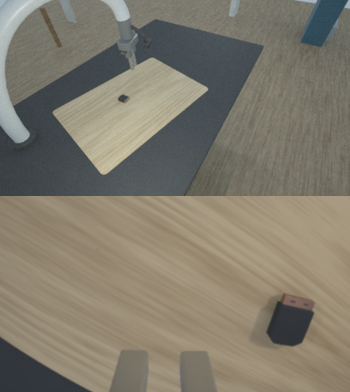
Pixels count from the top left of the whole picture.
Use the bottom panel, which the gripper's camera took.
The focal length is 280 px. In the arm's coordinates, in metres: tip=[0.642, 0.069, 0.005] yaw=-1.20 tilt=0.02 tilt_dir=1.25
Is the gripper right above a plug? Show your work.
Plug: pixel (290, 320)
Where the gripper would land: (167, 295)
Error right in the picture ≈ 0.106 m
Error up in the picture ≈ -0.018 m
Picture right, in the arm's axes = (cos(yaw), sin(yaw)) = (cos(-1.20), sin(-1.20)) = (0.362, -0.932)
Picture up, in the arm's axes = (-sin(yaw), cos(yaw)) = (0.932, 0.362)
Move = error right × picture right + error up × picture up = 0.106 × (0.362, -0.932) + (-0.018) × (0.932, 0.362) = (0.022, -0.105) m
Target = tip + move = (0.642, 0.069) + (0.022, -0.105) = (0.664, -0.036) m
Distance to move = √(0.022² + (-0.105)²) = 0.107 m
Lined up (within 0.02 m)? 0.107 ≥ 0.02, so no
